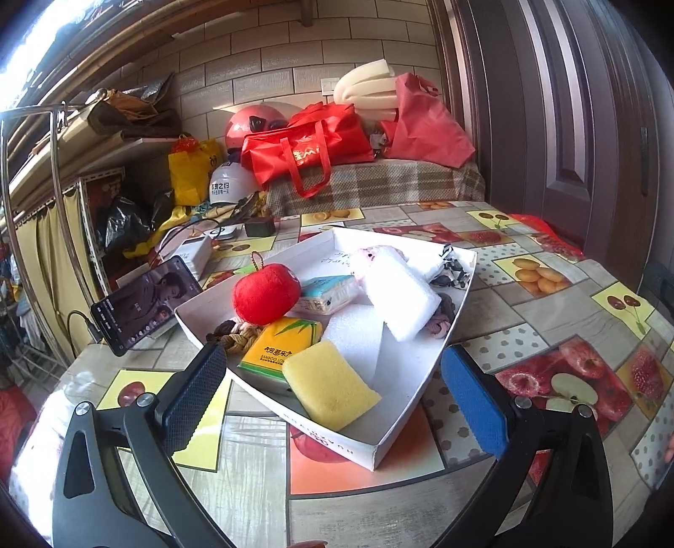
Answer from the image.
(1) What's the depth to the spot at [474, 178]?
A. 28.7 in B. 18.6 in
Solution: A
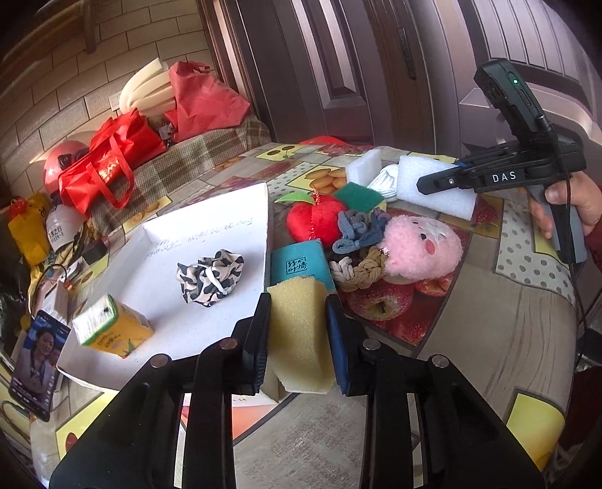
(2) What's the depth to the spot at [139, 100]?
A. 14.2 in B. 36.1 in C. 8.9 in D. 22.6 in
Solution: D
